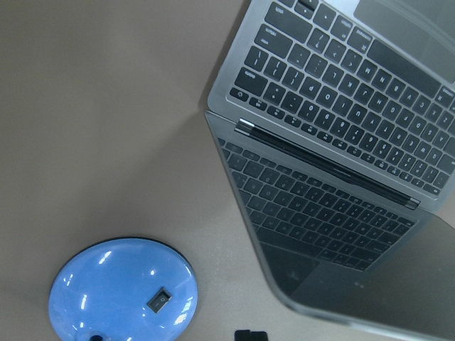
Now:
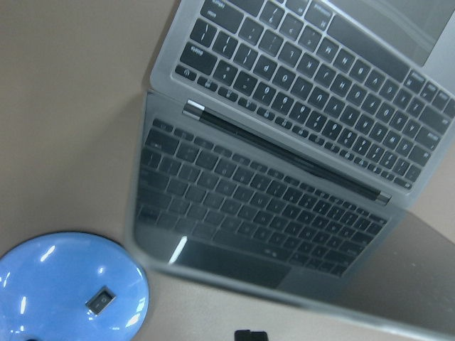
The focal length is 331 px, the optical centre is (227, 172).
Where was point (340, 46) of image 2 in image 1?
[378, 67]
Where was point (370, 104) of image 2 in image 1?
[403, 118]
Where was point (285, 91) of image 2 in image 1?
[327, 108]
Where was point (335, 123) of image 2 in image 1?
[372, 136]
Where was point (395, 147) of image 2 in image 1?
[425, 157]
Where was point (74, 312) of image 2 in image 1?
[131, 311]
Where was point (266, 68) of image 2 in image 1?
[311, 88]
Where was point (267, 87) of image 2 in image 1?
[311, 105]
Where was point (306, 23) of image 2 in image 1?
[348, 47]
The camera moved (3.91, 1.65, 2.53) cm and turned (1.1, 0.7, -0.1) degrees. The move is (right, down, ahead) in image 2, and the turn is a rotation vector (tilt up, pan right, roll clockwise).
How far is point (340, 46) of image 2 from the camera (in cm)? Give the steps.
Same point in image 1: (378, 67)
Lens distortion: small
Without the rotation = (378, 67) rotated by (-1.1, -0.7, 0.1) degrees = (372, 75)
Parallax in x = 372 - 340 = 32 px
Pixels from centre = 372 - 227 = 145 px
Depth = (focal length × move right - pixels from centre × move ahead) / parallax = (331 × 3.91 - 145 × 2.53) / 32 = (1294.21 - 366.85) / 32 = 927.36 / 32 = 29.0 cm
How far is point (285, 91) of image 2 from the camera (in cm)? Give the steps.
Same point in image 1: (327, 108)
Lens distortion: small
Without the rotation = (327, 108) rotated by (-1.1, -0.7, 0.1) degrees = (322, 115)
Parallax in x = 322 - 285 = 37 px
Pixels from centre = 322 - 227 = 95 px
Depth = (focal length × move right - pixels from centre × move ahead) / parallax = (331 × 3.91 - 95 × 2.53) / 37 = (1294.21 - 240.35) / 37 = 1053.86 / 37 = 28.5 cm
